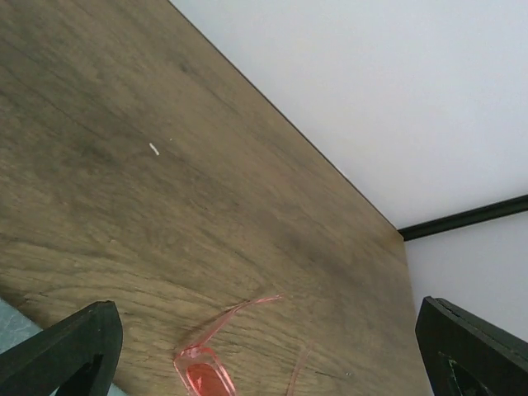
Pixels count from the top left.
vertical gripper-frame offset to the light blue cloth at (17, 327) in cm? In the tool frame, the up-or-down offset from the tool line to the light blue cloth at (17, 327) is 7.1 centimeters down.
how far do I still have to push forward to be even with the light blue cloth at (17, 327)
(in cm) The forward offset of the light blue cloth at (17, 327) from the gripper's fingertips along the approach axis is 6.3 centimeters.
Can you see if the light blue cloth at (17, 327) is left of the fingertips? yes
